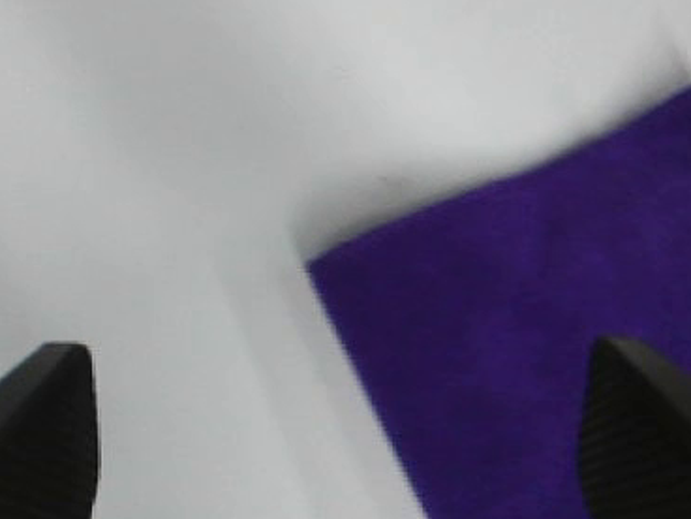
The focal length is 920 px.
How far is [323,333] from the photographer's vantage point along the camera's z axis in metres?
0.30

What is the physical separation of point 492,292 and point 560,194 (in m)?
0.04

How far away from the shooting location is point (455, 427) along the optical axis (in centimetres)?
29.8

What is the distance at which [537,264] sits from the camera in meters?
0.31

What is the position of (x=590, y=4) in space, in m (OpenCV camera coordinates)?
(0.088, -0.091, 0.326)

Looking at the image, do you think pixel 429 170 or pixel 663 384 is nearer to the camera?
pixel 663 384

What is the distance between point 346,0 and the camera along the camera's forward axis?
0.31m

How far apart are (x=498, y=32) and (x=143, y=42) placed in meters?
0.12

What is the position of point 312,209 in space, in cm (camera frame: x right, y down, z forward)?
(-1.1, -1.6, 30.2)

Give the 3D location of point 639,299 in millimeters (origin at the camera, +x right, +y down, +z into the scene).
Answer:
(98, 13, 314)

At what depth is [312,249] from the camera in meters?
0.30

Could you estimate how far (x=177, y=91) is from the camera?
0.30 metres

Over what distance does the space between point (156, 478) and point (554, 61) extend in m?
0.19

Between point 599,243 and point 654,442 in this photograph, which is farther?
point 599,243

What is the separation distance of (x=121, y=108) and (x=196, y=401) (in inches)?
3.77

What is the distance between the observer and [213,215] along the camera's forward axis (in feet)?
0.97

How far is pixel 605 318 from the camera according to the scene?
31.1 centimetres

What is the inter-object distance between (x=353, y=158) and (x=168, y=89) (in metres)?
0.07

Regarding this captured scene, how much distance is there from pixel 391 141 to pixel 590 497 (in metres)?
0.20

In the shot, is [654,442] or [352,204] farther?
[352,204]

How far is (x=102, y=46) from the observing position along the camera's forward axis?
29.7cm
